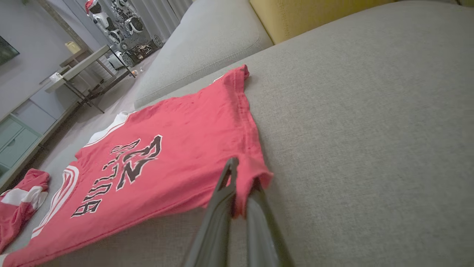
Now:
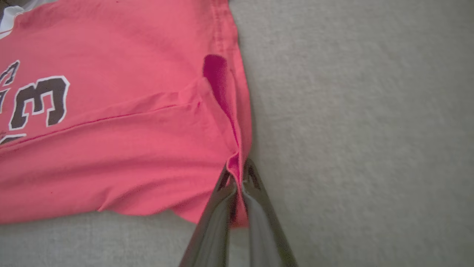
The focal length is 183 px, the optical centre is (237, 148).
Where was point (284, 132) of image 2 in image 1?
[288, 157]
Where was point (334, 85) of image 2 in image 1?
[314, 129]
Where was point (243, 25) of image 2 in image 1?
[261, 107]
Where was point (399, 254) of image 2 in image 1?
[367, 216]
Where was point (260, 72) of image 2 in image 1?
[272, 129]
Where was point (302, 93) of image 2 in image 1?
[296, 136]
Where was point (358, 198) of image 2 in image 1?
[336, 186]
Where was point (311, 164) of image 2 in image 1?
[305, 171]
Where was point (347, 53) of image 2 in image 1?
[321, 112]
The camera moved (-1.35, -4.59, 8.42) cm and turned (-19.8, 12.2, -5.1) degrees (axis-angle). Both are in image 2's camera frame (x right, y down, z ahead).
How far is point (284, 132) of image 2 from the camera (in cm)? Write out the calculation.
Same point in image 1: (288, 157)
Lens distortion: small
Without the rotation = (288, 157) rotated by (19.8, -12.2, 5.1) degrees = (251, 96)
Disparity in y = 96 - 132 = -36 px
Pixels from centre = 96 - 148 = -52 px
Depth = (focal length * move down - pixels from centre * move ahead) / disparity = (183 * (-4.59) - (-52) * 8.42) / (-36) = (-839.97 - (-437.84)) / (-36) = -402.13 / (-36) = 11.2 cm
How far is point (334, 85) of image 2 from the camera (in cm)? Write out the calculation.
Same point in image 1: (314, 129)
Lens distortion: small
Without the rotation = (314, 129) rotated by (19.8, -12.2, 5.1) degrees = (280, 69)
Disparity in x = 280 - 334 = -54 px
Pixels from centre = 280 - 237 = 43 px
Depth = (focal length * move right - pixels from centre * move ahead) / disparity = (183 * (-1.35) - 43 * 8.42) / (-54) = (-247.05 - 362.06) / (-54) = -609.11 / (-54) = 11.3 cm
